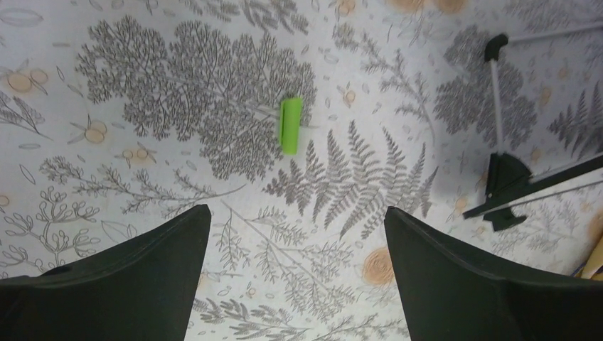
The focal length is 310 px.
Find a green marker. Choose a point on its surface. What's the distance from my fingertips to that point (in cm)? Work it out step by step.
Where the fingertips would meet: at (298, 212), depth ≈ 14.9 cm
Green marker: at (291, 104), depth ≈ 21.9 cm
Ahead = object depth - fingertip depth = 21.9 - 14.9 = 7.0 cm
Right of the fingertips ≈ -0.6 cm
Down from the fingertips ≈ -6.8 cm
Distance = √(ahead² + right² + down²) = √(7.0² + (-0.6)² + (-6.8)²) = 9.8 cm
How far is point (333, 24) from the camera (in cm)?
22.1
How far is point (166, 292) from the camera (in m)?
0.099
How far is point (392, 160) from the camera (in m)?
0.262
